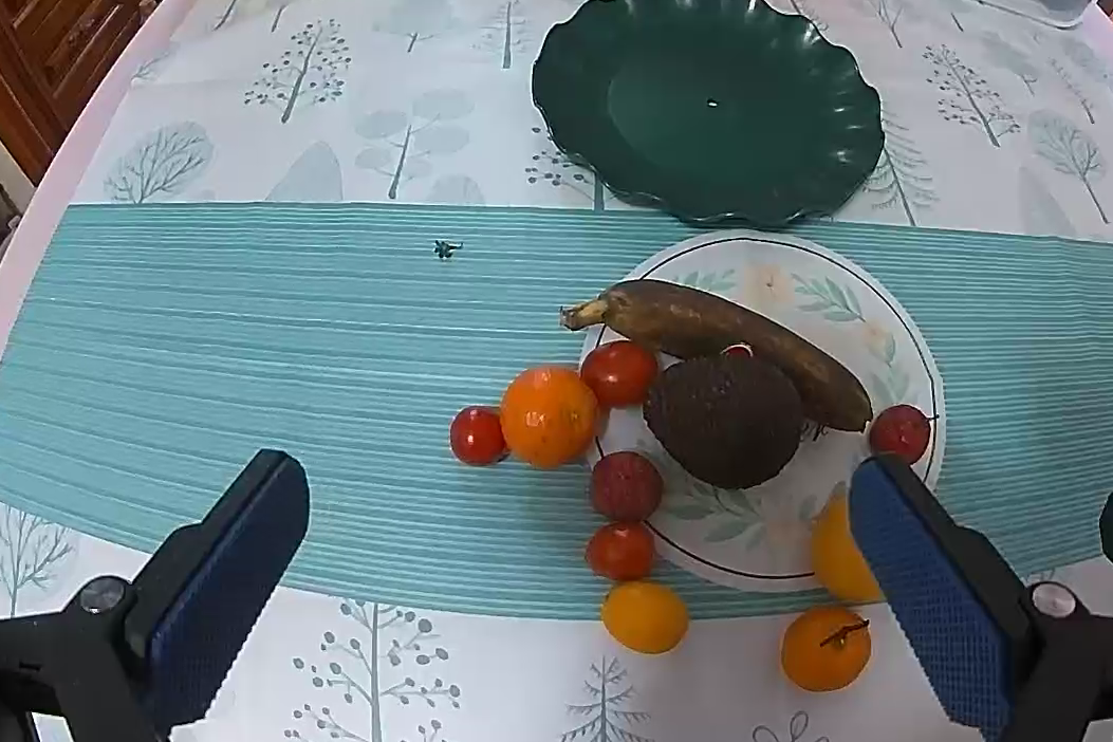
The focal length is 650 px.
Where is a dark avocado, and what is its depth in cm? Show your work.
Location: (730, 419)
Edge pixels: (679, 463), (775, 367)
Span in pixels = sqrt((775 - 679)^2 + (463 - 367)^2) = 136 px
Actual span: about 6.0 cm
Distance from the camera = focal length * actual span / span in pixels = 650 * 6.0 / 136 = 28.7 cm
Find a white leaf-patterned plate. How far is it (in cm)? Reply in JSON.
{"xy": [747, 538], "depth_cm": 28.2}
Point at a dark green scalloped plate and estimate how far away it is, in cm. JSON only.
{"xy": [712, 109], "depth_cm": 43.0}
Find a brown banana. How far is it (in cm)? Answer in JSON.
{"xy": [689, 323], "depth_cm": 30.7}
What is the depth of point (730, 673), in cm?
24.6
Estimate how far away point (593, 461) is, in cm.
30.3
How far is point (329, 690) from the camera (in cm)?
23.7
